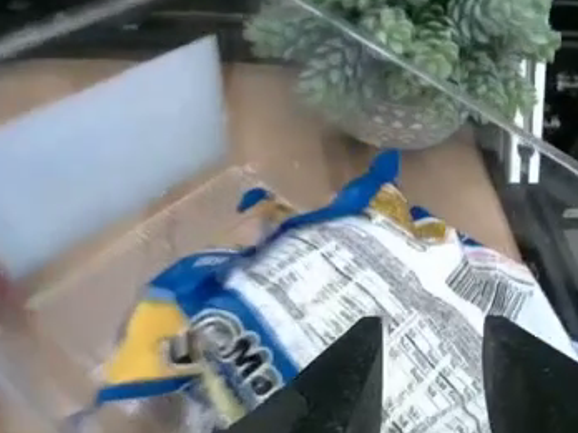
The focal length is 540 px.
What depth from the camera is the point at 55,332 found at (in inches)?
9.81

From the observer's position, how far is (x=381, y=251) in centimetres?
17.7

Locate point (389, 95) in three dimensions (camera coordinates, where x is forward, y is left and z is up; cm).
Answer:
(23.9, -4.6, 5.4)

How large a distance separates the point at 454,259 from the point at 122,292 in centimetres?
15.2

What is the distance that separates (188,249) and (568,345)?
179 millimetres

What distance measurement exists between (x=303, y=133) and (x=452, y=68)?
121 mm

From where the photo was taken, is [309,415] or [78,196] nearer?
[309,415]

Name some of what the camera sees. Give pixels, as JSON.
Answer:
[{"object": "blue-and-yellow packet", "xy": [342, 312]}]

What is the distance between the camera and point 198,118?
0.265 m

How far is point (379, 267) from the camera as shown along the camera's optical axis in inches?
6.75

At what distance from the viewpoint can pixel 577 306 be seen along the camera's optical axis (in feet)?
0.825

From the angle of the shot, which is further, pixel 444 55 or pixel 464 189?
pixel 464 189

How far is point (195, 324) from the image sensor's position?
0.158 metres

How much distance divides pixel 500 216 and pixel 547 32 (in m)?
0.104

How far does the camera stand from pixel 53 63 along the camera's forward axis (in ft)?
1.188

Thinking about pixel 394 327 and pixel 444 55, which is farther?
pixel 444 55

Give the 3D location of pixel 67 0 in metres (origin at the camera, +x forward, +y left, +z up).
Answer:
(0.348, 0.128, 0.127)

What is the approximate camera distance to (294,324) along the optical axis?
0.154 m
